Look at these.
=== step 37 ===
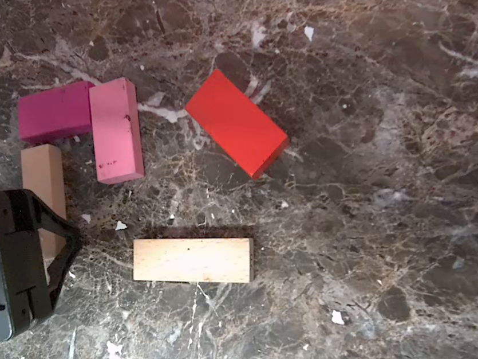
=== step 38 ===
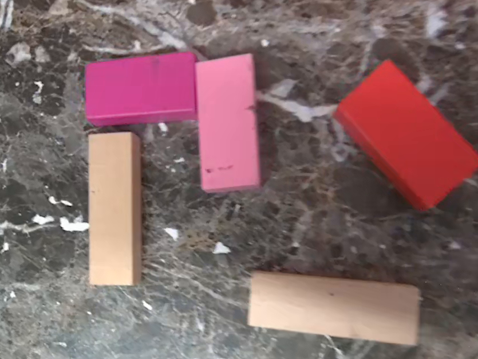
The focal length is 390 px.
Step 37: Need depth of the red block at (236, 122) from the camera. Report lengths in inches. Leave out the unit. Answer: 9.0
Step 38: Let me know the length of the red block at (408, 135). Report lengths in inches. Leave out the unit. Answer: 2.4
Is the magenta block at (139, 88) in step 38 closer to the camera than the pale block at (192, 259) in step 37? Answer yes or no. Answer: Yes
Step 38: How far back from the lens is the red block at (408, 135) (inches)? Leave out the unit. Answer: 6.9
